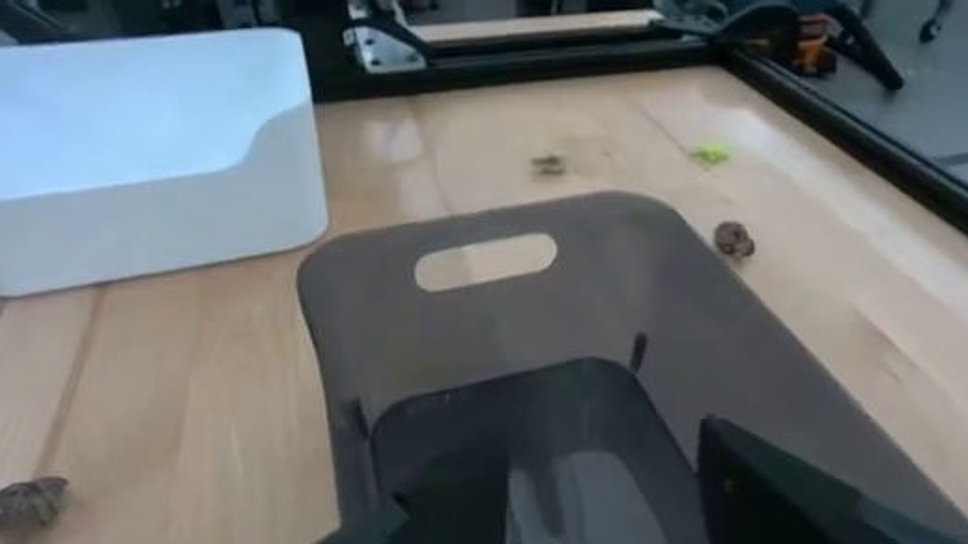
[request] Could you estimate how far the dark brown trinket at x=19, y=511 is from the fingertips of the gripper (centimeters)?
[reply] 22
